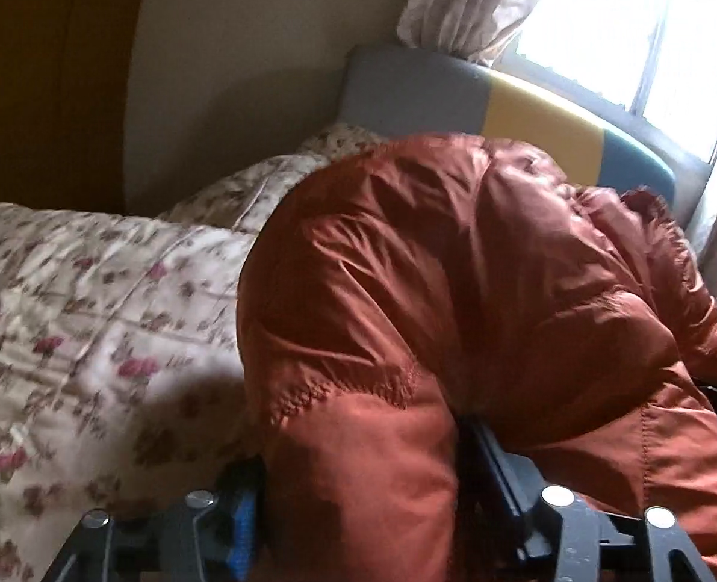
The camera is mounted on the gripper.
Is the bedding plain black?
No, it's pale with a floral print.
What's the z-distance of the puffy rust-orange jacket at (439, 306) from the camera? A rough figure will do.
11 centimetres from the camera.
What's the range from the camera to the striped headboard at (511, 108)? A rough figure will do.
Maybe 86 centimetres.
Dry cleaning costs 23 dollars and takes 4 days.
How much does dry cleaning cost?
23 dollars
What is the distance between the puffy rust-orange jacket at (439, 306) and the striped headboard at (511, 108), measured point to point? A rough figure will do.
Best guess: 99 centimetres.
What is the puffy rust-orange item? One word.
Jacket
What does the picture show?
A two-jawed gripper is at a puffy reddish-orange jacket on a bed, with a multicolored headboard and a bright window behind it.
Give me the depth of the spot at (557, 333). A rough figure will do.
Somewhere near 11 centimetres.
